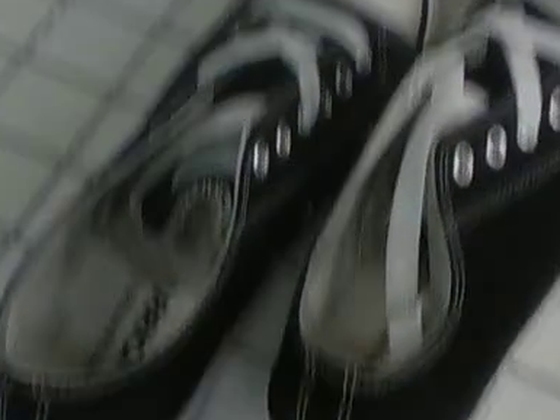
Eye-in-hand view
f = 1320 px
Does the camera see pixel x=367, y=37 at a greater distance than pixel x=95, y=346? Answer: Yep
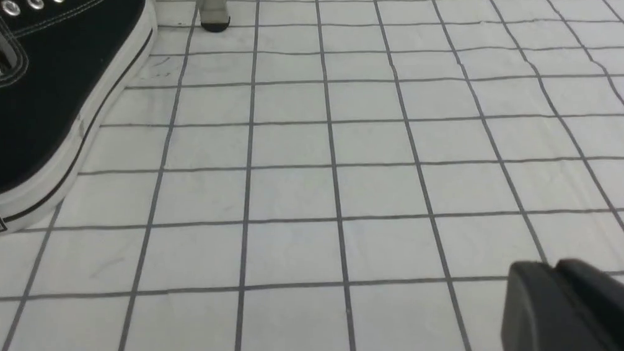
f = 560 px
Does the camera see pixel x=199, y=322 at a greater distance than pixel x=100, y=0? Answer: Nope
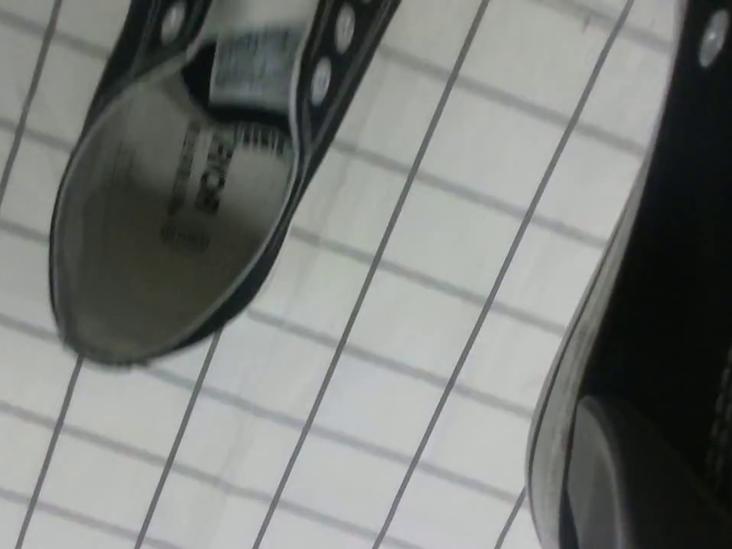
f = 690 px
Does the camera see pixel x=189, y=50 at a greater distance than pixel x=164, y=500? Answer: Nope
